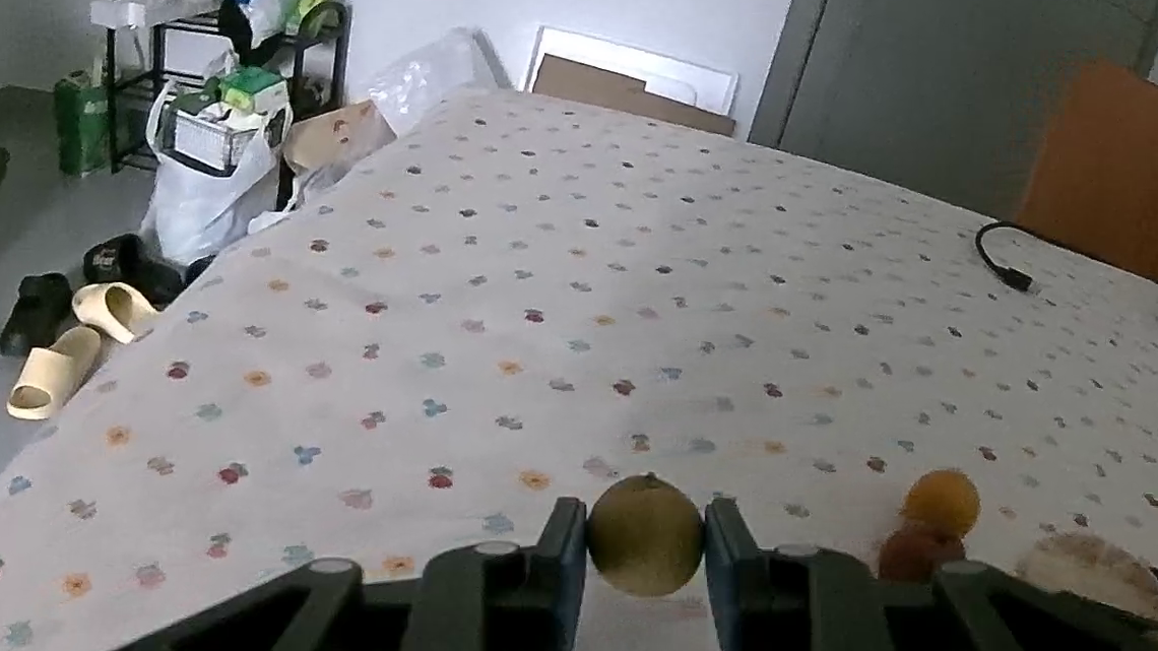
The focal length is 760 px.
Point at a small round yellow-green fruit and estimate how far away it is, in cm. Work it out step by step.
Position in the image: (644, 537)
Edges: (615, 586), (676, 488)
Span in pixels = √((676 - 615)² + (586 - 488)²) = 115 px
True span ≈ 2.3 cm
Distance = focal length × true span / span in pixels = 760 × 2.3 / 115 = 15.2 cm
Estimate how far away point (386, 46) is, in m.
1.61
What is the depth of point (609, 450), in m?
0.22
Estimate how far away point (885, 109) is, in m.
1.59
